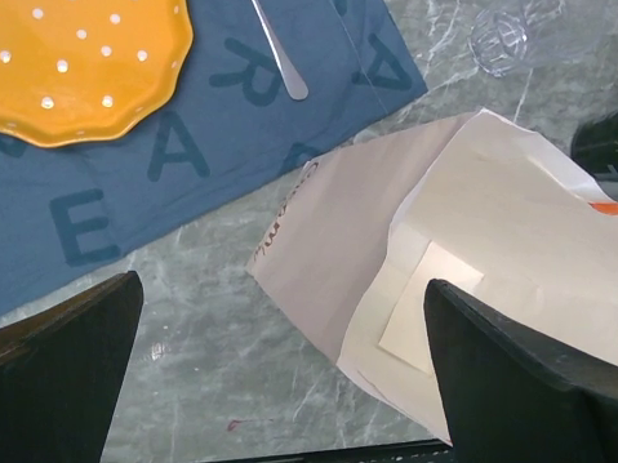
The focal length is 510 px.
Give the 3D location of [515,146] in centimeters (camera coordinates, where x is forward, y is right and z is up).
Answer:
(19.3, 7.9, 3.2)

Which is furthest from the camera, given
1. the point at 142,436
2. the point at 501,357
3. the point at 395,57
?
the point at 395,57

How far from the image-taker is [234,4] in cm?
42.5

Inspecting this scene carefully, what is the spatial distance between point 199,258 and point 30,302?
13.5cm

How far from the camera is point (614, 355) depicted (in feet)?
0.769

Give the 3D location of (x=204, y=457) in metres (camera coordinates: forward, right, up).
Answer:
(0.431, -0.089, -0.193)

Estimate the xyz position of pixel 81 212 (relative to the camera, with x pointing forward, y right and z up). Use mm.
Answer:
(397, -180, 15)

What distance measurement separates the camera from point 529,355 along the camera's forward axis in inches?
3.49

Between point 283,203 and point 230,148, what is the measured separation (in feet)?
0.214

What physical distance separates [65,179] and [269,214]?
166 millimetres

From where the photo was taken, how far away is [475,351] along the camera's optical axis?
0.107 metres

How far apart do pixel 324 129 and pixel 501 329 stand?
365 mm

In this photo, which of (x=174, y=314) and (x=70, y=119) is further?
(x=174, y=314)

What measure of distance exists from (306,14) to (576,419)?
43.4 centimetres

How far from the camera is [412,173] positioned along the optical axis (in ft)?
0.683

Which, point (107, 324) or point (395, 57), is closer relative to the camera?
point (107, 324)

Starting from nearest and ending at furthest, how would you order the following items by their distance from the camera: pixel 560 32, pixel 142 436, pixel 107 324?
1. pixel 107 324
2. pixel 142 436
3. pixel 560 32

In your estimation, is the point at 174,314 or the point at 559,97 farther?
the point at 559,97

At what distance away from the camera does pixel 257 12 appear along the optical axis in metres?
0.430

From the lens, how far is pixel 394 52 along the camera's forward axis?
0.466 meters

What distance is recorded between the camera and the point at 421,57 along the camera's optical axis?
476 millimetres

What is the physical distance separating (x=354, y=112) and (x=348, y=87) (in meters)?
0.024

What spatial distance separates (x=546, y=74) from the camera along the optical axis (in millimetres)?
513
